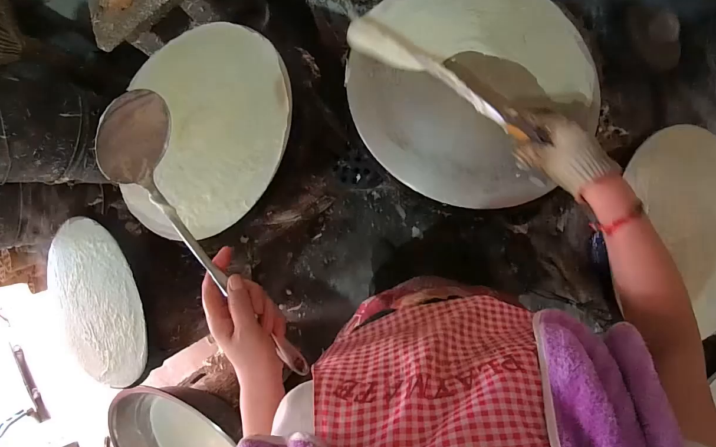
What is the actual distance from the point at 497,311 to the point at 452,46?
363 millimetres

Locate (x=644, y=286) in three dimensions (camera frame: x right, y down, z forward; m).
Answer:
(0.281, 0.062, 0.272)

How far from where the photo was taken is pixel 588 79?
16.95 inches

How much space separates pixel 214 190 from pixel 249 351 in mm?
300

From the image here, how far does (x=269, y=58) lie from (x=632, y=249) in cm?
55.4

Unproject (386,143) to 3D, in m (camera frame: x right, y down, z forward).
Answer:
(0.039, -0.111, 0.496)

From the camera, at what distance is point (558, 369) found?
210 millimetres

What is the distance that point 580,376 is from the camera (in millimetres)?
192

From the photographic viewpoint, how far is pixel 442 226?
1312 mm

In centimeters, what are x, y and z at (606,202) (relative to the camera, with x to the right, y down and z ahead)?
(24.8, -2.2, 30.3)

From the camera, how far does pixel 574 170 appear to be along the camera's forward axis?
1.042ft

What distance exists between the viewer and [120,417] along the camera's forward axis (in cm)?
80.6

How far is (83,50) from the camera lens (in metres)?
1.187

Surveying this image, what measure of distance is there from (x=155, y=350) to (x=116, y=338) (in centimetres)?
9.1

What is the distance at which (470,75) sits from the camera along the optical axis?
0.446 meters

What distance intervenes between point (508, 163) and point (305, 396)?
385mm

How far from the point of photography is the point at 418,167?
487 millimetres
